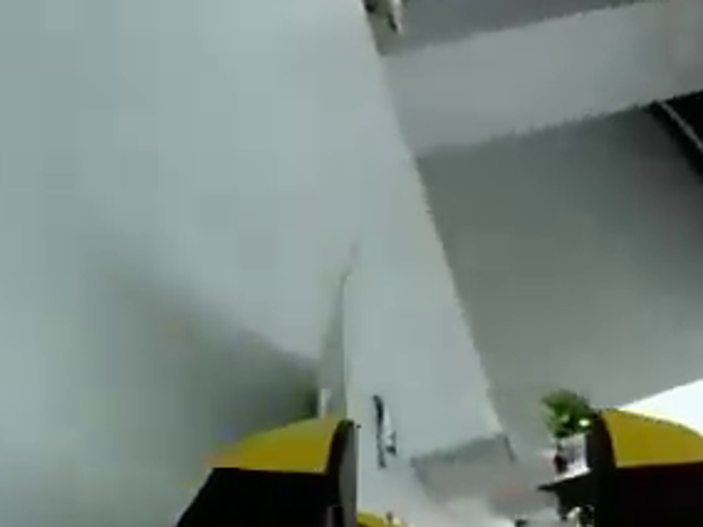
Q1. From this vantage point, how far off is the surface at (684, 132)?
A1. around 3102 mm

Q2. How much further away from here is the surface at (268, 196) than the surface at (147, 498)?
A2. around 213 mm

Q3. Quick one: the surface at (87, 355) nearer the lens than the surface at (280, 392)? Write 1 for yes and 0 for no.
A3. 1

Q4. Need depth of the surface at (622, 402) from the camera.
A4. around 2321 mm

Q5. Checking: how far is the surface at (573, 85) from my camera right now?
A5. around 2655 mm

Q6. distance from the surface at (147, 498) to the surface at (280, 392)?
A6. around 160 mm

